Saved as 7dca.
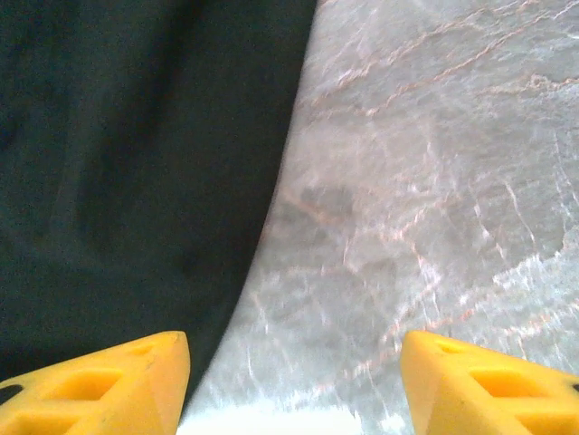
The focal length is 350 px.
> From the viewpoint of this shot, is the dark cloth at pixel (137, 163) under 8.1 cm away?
no
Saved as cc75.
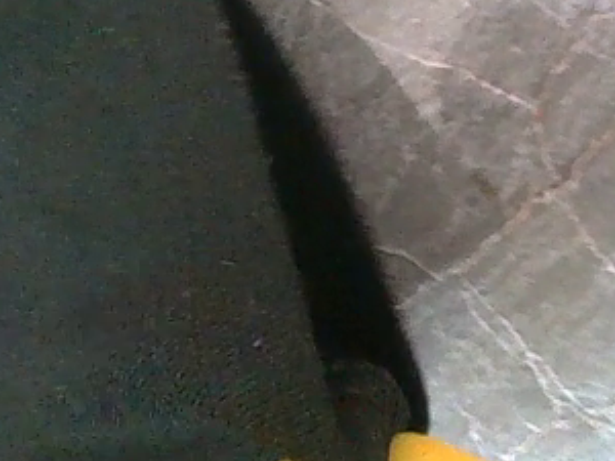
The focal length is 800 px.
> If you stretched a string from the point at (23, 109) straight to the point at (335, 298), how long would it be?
6.1 cm
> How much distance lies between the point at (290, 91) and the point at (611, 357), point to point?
6.5 cm
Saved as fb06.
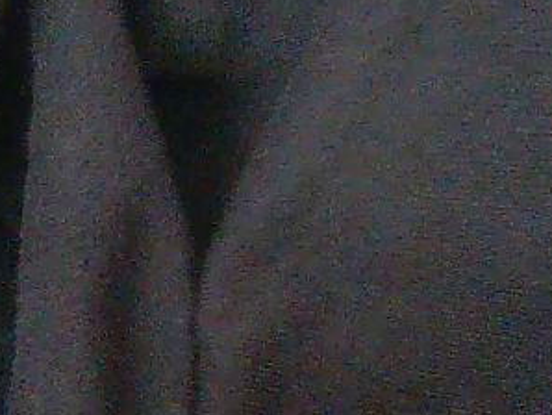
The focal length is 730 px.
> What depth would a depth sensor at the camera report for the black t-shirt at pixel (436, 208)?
13.0 cm
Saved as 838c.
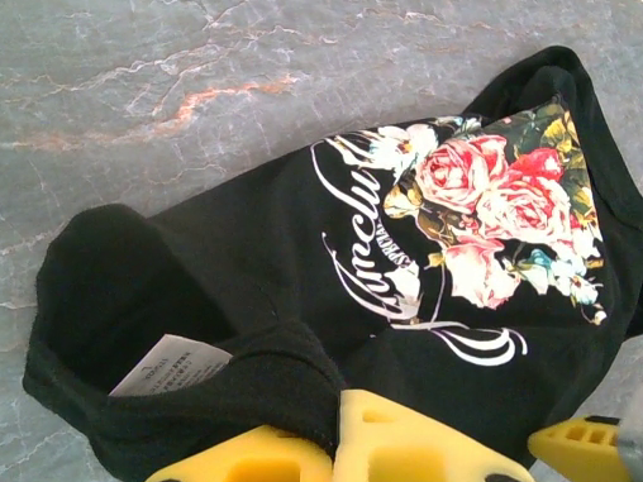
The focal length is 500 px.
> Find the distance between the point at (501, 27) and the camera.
46.8 cm
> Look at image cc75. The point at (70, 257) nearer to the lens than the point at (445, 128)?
no
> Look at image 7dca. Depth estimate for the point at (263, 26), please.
14.4 cm
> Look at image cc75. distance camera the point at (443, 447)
8.6 cm
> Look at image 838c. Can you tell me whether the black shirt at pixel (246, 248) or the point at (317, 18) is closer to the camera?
the black shirt at pixel (246, 248)
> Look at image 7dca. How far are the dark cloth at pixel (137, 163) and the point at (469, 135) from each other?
13.7 cm
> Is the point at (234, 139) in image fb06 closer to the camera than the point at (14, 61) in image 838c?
yes
